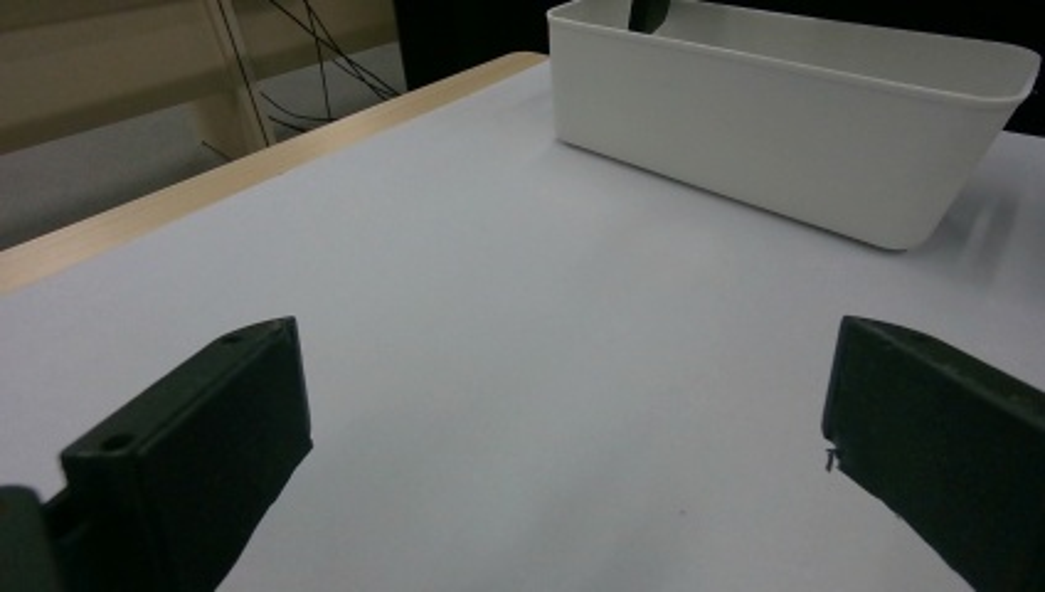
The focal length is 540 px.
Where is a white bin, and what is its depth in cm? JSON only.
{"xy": [829, 119], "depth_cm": 29.2}
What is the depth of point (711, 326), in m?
0.273
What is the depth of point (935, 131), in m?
0.266
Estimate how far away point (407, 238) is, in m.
0.336
